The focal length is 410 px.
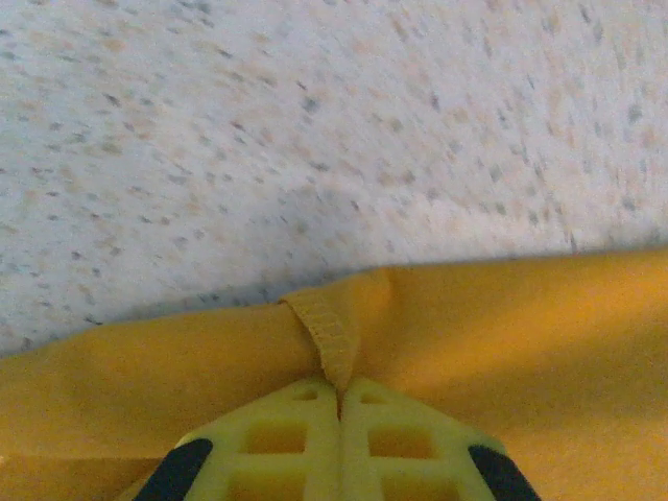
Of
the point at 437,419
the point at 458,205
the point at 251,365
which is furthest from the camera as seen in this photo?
the point at 458,205

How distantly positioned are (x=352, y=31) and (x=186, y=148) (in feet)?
0.176

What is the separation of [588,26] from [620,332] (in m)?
0.084

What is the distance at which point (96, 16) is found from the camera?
102mm

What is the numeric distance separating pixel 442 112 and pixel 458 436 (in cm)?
8.2

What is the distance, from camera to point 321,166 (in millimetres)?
109

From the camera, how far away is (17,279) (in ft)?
0.344

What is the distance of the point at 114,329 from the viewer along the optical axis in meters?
0.096

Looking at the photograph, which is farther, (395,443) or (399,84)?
(399,84)

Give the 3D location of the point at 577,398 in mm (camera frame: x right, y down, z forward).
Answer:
(63, 38, 104)

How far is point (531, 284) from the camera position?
0.342ft

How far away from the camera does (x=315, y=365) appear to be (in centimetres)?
9.1

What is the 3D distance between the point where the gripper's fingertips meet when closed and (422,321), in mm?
27

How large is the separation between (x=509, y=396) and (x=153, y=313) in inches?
3.75

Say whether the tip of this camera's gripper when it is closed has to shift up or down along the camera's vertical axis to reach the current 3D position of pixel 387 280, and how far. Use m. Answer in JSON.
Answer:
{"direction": "up", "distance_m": 0.026}

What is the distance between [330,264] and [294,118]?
40 mm

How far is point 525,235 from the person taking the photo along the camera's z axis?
11.4 centimetres

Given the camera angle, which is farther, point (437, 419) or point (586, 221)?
point (586, 221)

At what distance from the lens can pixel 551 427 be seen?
103 millimetres

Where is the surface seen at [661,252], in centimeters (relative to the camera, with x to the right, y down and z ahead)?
(9.2, 0.1, 11.3)

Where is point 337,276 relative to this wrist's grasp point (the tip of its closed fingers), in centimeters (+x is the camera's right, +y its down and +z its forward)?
(0.0, -2.7, 1.8)

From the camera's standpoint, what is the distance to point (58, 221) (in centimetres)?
10.5

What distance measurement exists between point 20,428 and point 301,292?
0.068 meters

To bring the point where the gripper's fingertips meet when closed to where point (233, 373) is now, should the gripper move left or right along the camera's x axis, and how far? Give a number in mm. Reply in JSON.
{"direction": "left", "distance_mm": 24}

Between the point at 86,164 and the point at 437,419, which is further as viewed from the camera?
the point at 86,164

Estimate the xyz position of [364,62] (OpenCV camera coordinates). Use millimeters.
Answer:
(8, -50, 108)

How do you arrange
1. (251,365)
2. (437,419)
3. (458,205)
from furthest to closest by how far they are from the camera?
(458,205) > (251,365) > (437,419)
